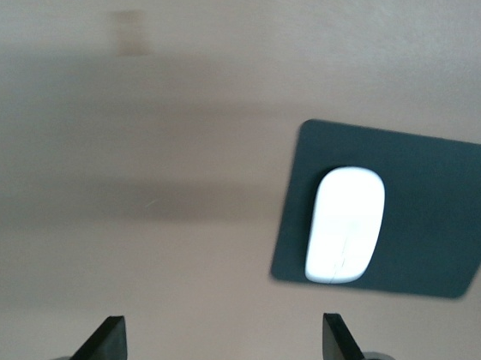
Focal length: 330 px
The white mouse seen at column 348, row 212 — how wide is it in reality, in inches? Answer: 2.3 inches
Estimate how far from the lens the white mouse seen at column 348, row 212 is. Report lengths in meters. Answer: 0.280 meters
